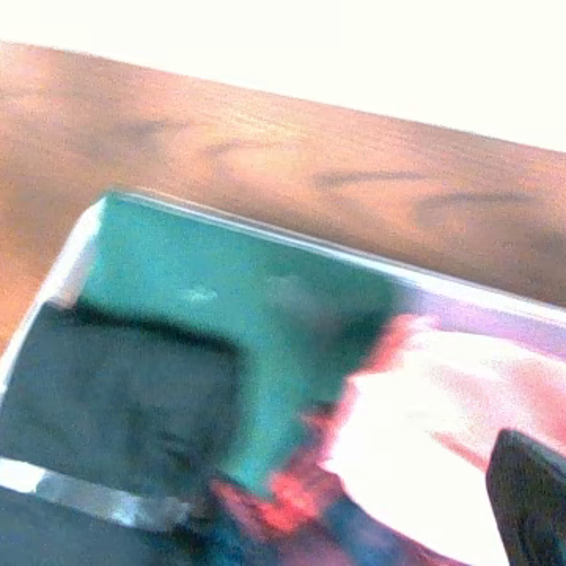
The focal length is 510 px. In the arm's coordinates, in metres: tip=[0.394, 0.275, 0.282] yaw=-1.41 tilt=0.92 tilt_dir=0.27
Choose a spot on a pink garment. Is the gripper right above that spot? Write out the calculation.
Pink garment: pixel (452, 385)
Spot straight below the gripper: (287, 517)
Offset right in the picture: about 0.086 m
Offset up in the picture: about 0.061 m
Picture right, in the arm's axes = (cos(yaw), sin(yaw)) = (cos(-1.41), sin(-1.41)) = (0.160, -0.987)
Picture up, in the arm's axes = (-sin(yaw), cos(yaw)) = (0.987, 0.160)
Move = offset right * picture right + offset up * picture up = 0.086 * (0.160, -0.987) + 0.061 * (0.987, 0.160) = (0.074, -0.075) m
Target = tip + move = (0.394, 0.275) + (0.074, -0.075) = (0.468, 0.200) m
Length of the move = sqrt(0.074^2 + (-0.075)^2) = 0.105 m
Lined up (within 0.02 m)? 0.105 >= 0.02, so no
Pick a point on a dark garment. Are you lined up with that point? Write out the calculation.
Dark garment: pixel (117, 409)
Spot straight below the gripper: (287, 517)
Offset right in the picture: about -0.081 m
Offset up in the picture: about 0.048 m
Picture right, in the arm's axes = (cos(yaw), sin(yaw)) = (cos(-1.41), sin(-1.41)) = (0.160, -0.987)
Picture up, in the arm's axes = (-sin(yaw), cos(yaw)) = (0.987, 0.160)
Move = offset right * picture right + offset up * picture up = -0.081 * (0.160, -0.987) + 0.048 * (0.987, 0.160) = (0.034, 0.088) m
Target = tip + move = (0.394, 0.275) + (0.034, 0.088) = (0.428, 0.363) m
Length of the move = sqrt(0.034^2 + 0.088^2) = 0.094 m
Lined up (within 0.02 m)? 0.094 >= 0.02, so no
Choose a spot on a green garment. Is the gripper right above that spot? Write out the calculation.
Green garment: pixel (200, 275)
Spot straight below the gripper: (287, 517)
Offset right in the picture: about -0.042 m
Offset up in the picture: about 0.120 m
Picture right, in the arm's axes = (cos(yaw), sin(yaw)) = (cos(-1.41), sin(-1.41)) = (0.160, -0.987)
Picture up, in the arm's axes = (-sin(yaw), cos(yaw)) = (0.987, 0.160)
Move = offset right * picture right + offset up * picture up = -0.042 * (0.160, -0.987) + 0.120 * (0.987, 0.160) = (0.112, 0.061) m
Target = tip + move = (0.394, 0.275) + (0.112, 0.061) = (0.506, 0.336) m
Length of the move = sqrt(0.112^2 + 0.061^2) = 0.128 m
Lined up (within 0.02 m)? 0.128 >= 0.02, so no
